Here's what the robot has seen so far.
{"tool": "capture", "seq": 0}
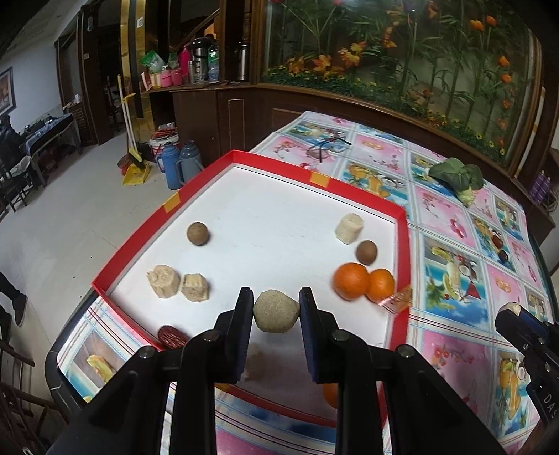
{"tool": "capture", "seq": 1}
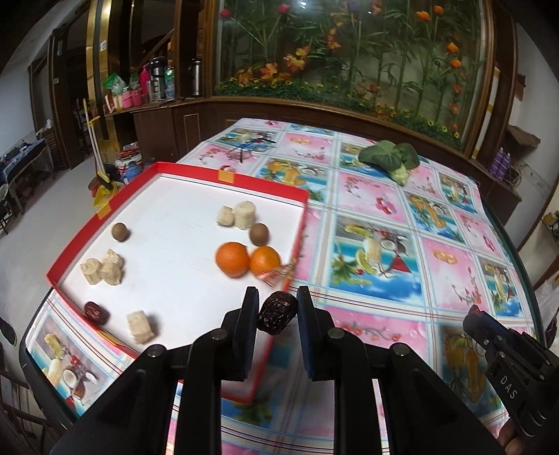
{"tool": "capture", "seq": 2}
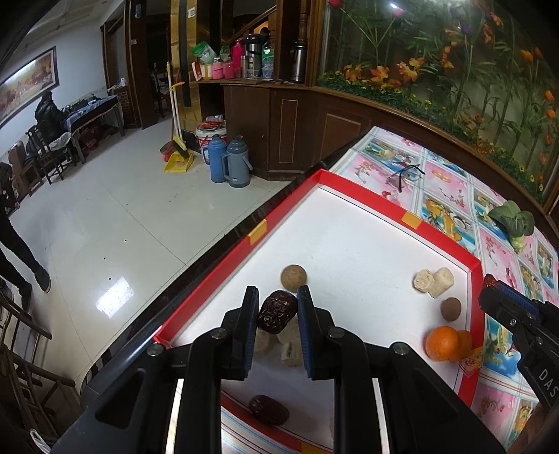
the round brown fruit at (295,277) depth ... 6.6 in
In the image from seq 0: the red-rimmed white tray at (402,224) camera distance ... 9.8 in
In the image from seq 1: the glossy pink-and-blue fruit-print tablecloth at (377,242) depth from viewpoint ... 10.6 in
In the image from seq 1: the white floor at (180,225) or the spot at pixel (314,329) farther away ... the white floor at (180,225)
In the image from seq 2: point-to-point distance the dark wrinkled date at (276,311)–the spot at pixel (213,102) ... 78.3 in
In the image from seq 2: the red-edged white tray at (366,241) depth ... 8.8 in
